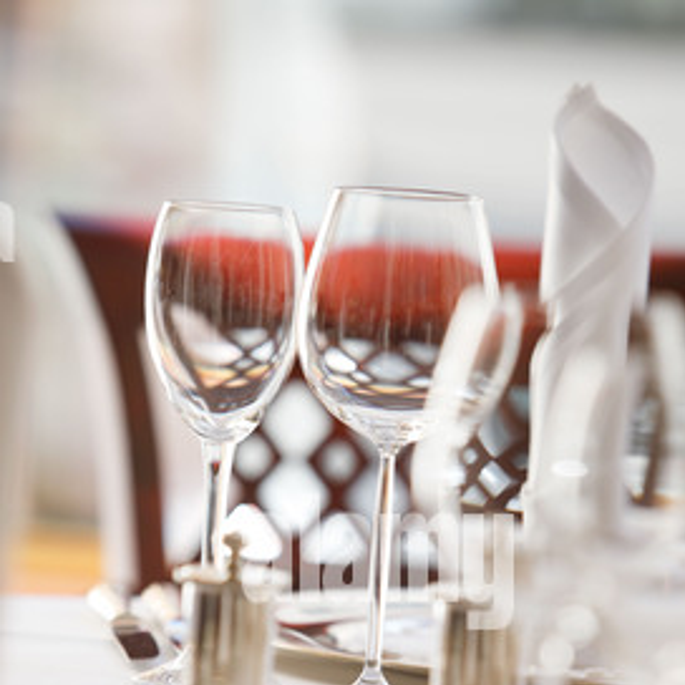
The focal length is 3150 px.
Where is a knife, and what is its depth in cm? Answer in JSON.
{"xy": [132, 630], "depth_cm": 143.6}
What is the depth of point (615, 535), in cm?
98.4
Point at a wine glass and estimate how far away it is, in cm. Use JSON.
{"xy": [384, 361], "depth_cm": 128.0}
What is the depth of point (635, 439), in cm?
97.8
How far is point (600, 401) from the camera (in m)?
0.978
